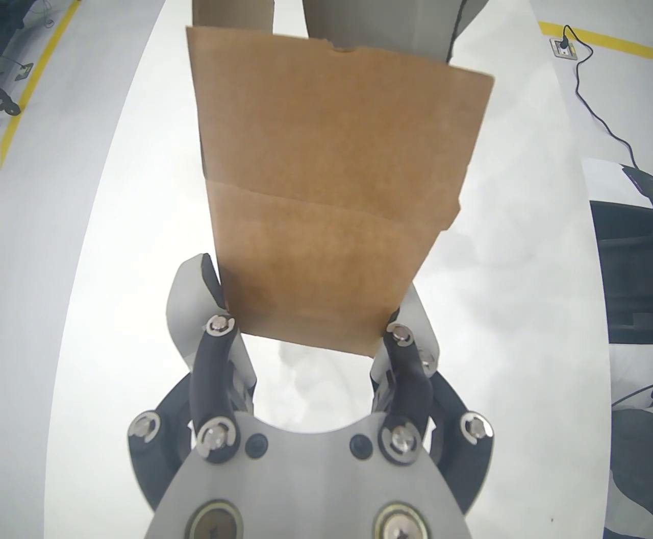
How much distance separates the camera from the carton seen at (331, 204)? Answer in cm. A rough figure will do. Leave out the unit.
7
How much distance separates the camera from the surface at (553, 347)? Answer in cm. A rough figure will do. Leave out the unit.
23
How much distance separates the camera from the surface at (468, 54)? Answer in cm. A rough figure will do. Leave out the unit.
31
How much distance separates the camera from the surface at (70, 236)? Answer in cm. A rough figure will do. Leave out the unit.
102
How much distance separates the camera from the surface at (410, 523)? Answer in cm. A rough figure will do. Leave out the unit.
5
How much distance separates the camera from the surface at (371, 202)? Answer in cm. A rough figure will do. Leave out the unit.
7
